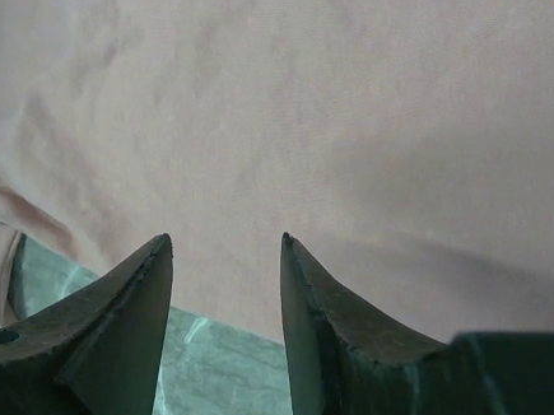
(1) What's the depth of point (181,18) in this frame?
(1) 11.9 cm
(2) 21.4 cm
(3) 6.6 cm
(4) 38.6 cm
Solution: (2) 21.4 cm
(2) What's the depth of point (259,167) in this frame?
(1) 21.2 cm
(2) 12.1 cm
Solution: (1) 21.2 cm
(3) What's the depth of point (529,121) in this frame?
(1) 16.3 cm
(2) 65.5 cm
(3) 32.7 cm
(4) 131.1 cm
Solution: (1) 16.3 cm
(4) What's the depth of point (326,331) in this frame?
(1) 12.5 cm
(2) 8.1 cm
Solution: (2) 8.1 cm
(5) What's the depth of point (448,304) in this frame?
(1) 60.1 cm
(2) 27.6 cm
(3) 18.8 cm
(4) 40.8 cm
Solution: (3) 18.8 cm
(6) What's the depth of point (189,130) in this frame?
(1) 15.4 cm
(2) 10.5 cm
(3) 22.5 cm
Solution: (3) 22.5 cm
(7) Distance of point (18,66) from the lens?
(1) 57.2 cm
(2) 26.6 cm
(3) 12.4 cm
(4) 122.9 cm
Solution: (2) 26.6 cm
